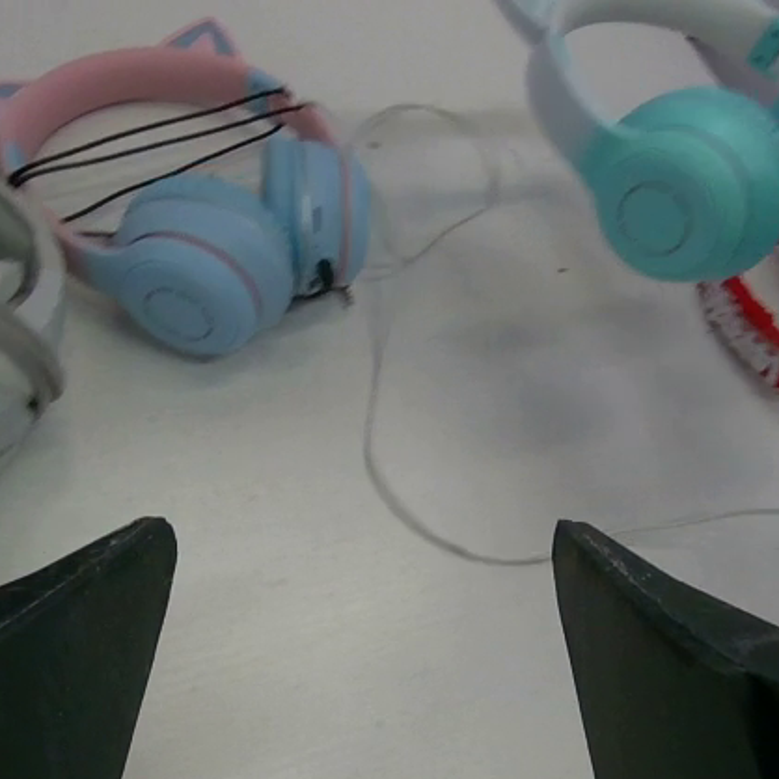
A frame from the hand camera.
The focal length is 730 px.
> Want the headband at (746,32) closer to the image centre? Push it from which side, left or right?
Right
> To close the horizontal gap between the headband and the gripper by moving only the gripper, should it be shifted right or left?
Right
